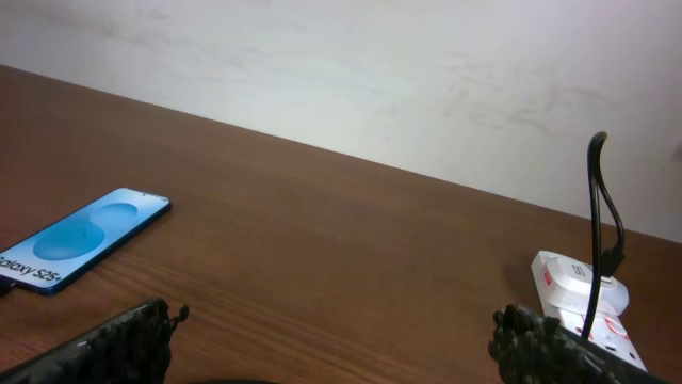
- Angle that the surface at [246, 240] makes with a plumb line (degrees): 90
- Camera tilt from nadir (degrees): 61
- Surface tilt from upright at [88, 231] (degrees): 89
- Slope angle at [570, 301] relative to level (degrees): 79
